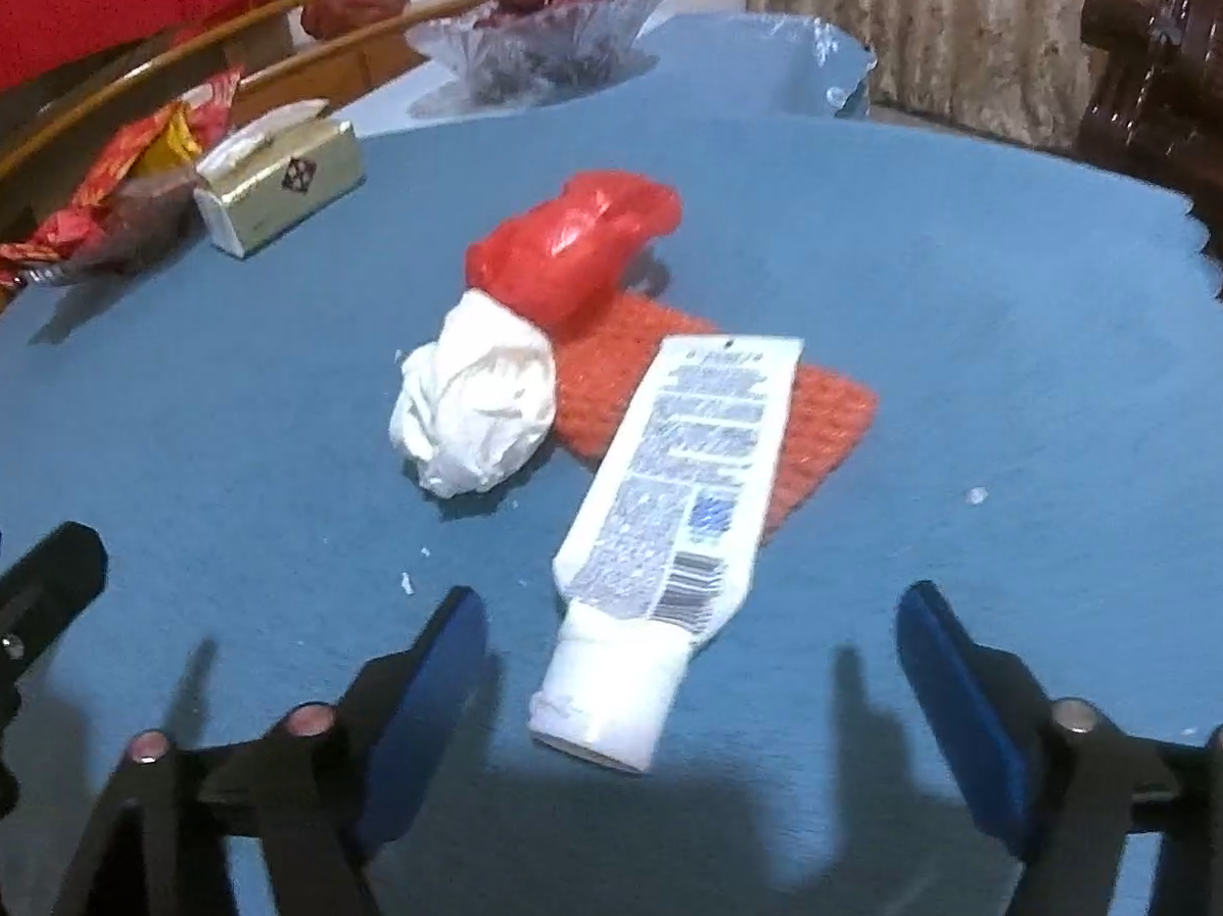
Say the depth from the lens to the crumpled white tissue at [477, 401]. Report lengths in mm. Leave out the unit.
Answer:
162
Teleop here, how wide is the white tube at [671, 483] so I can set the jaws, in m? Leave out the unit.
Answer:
0.048
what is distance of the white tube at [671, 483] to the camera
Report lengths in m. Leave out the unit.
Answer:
0.164
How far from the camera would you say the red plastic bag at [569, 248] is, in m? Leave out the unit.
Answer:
0.197
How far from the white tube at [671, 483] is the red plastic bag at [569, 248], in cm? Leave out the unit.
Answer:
8.7
